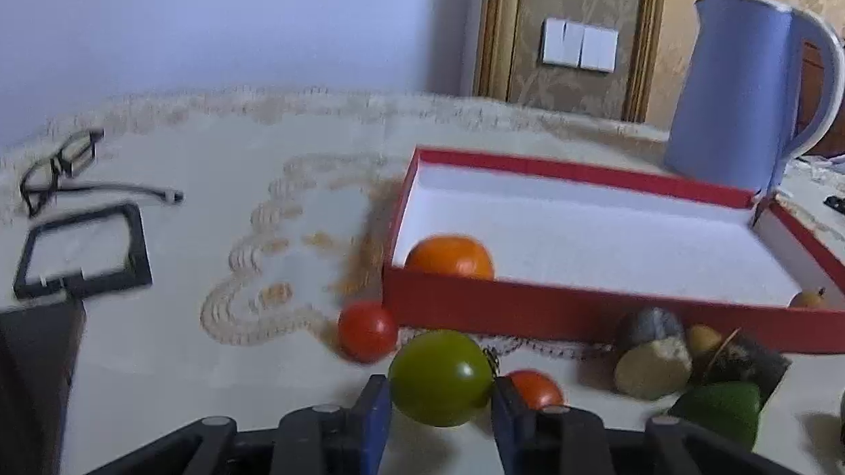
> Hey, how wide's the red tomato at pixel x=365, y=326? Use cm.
2.6
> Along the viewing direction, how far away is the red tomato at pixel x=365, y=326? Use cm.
21.8
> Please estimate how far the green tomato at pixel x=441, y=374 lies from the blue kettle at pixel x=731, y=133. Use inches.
19.8
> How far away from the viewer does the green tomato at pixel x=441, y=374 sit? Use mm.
142
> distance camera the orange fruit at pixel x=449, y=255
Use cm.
24.7
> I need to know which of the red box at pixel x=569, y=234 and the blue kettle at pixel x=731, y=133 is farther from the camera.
blue kettle
